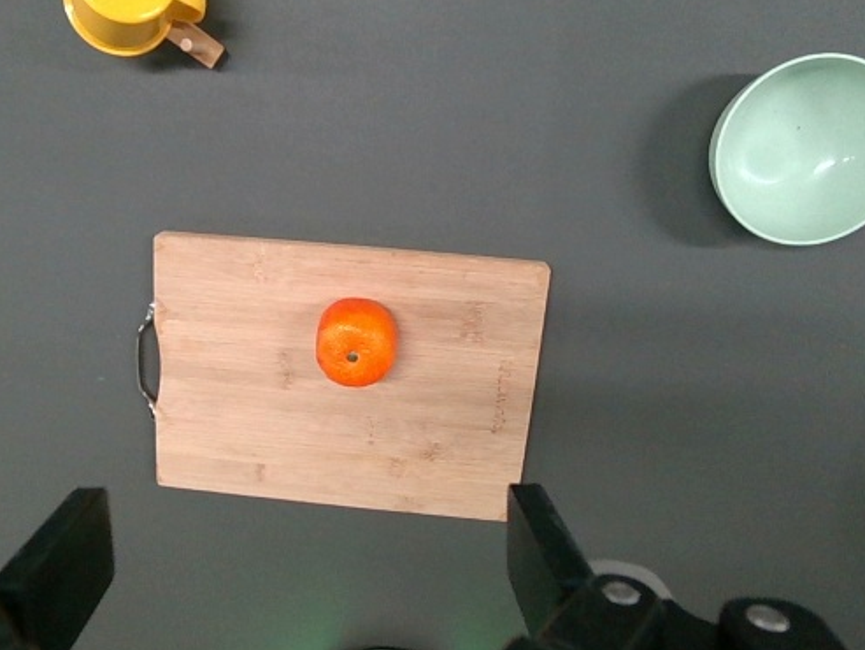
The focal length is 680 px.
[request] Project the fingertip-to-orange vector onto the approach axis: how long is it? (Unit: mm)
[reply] 360
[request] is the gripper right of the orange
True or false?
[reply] False
